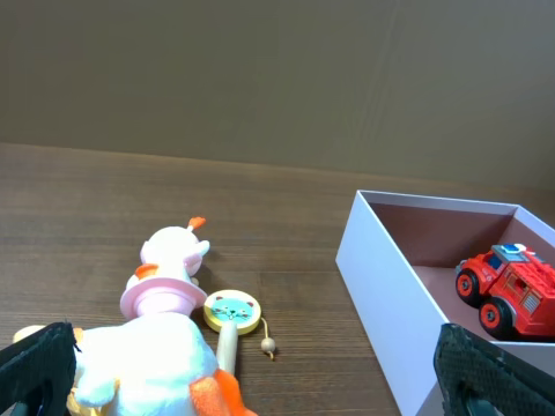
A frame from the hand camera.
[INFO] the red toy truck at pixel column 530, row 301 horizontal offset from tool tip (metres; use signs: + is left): -0.239
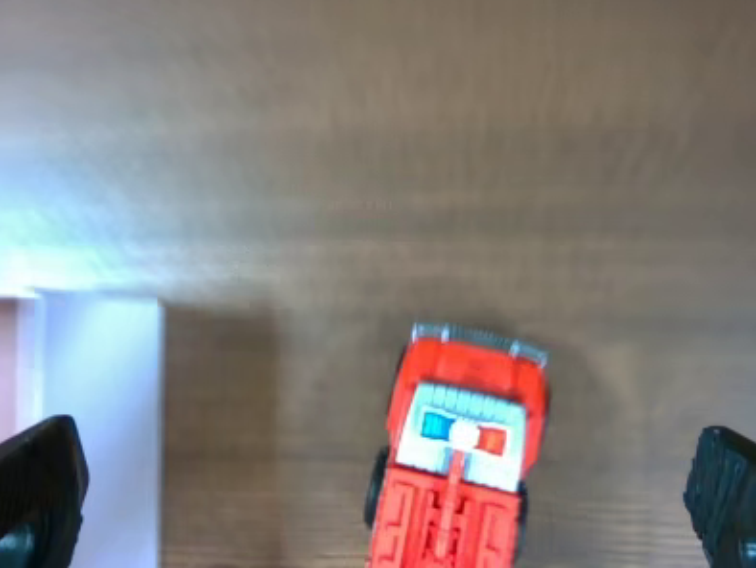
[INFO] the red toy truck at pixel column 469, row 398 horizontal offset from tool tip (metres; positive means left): -0.024
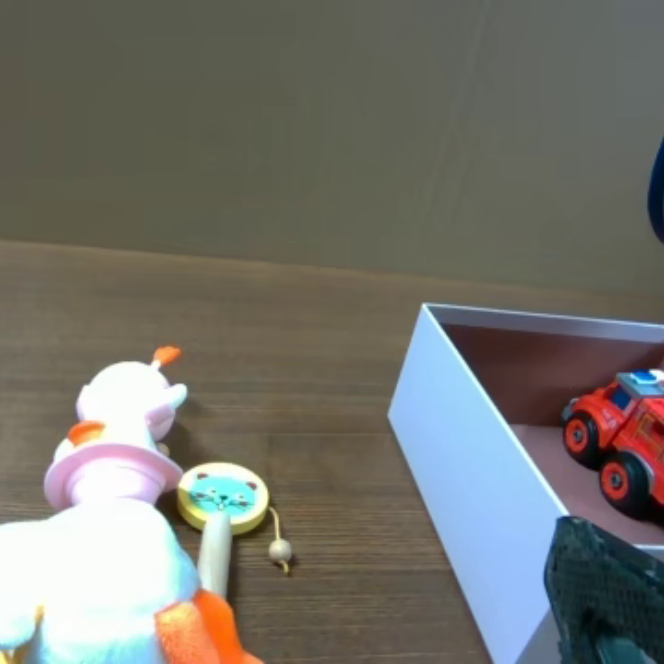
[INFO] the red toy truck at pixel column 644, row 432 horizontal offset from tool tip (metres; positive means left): -0.230
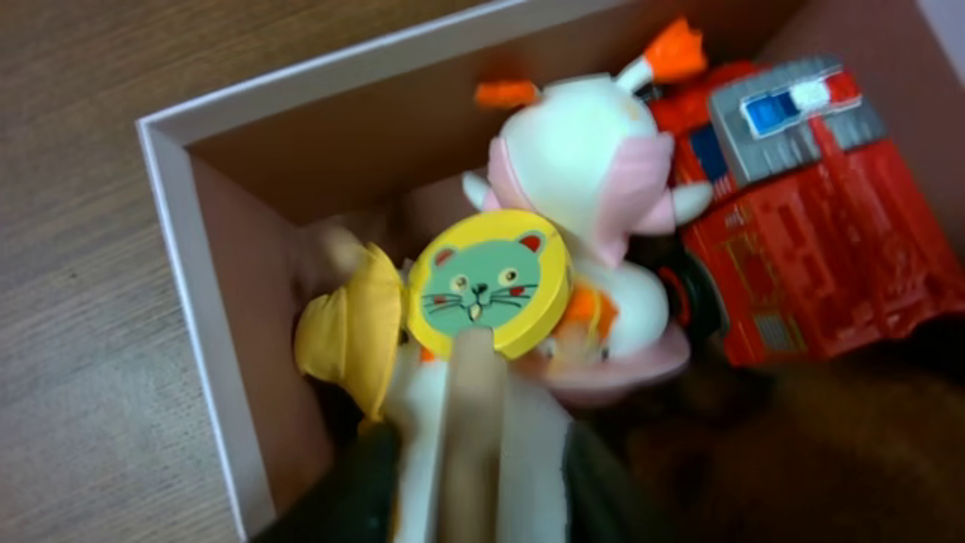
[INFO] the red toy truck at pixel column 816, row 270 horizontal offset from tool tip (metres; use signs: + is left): -0.083
